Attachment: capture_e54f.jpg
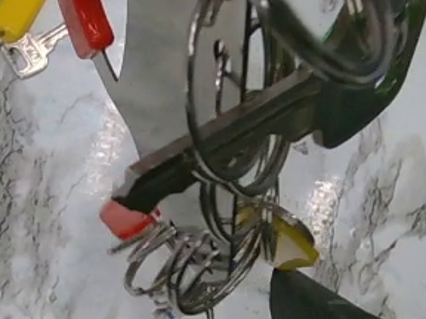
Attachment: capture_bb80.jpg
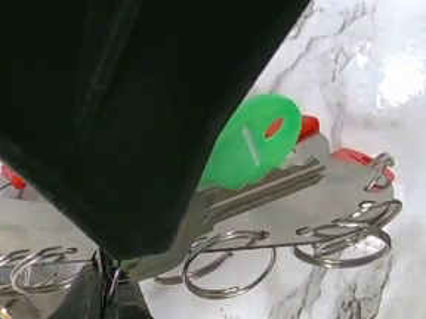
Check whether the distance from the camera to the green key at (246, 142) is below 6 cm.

no

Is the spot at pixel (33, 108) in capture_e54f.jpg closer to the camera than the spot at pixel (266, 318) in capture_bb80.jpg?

no

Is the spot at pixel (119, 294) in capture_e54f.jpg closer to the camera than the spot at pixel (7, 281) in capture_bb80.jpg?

no

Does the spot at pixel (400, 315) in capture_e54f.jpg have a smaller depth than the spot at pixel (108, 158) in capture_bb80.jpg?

no

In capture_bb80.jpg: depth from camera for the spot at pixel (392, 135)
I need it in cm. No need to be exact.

23 cm

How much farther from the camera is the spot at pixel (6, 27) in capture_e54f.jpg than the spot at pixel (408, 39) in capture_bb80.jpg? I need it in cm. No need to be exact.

7 cm

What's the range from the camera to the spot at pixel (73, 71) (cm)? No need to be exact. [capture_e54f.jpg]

32 cm

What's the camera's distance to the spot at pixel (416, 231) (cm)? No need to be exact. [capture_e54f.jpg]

32 cm

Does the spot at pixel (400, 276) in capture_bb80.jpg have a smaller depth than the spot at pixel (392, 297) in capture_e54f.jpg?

yes

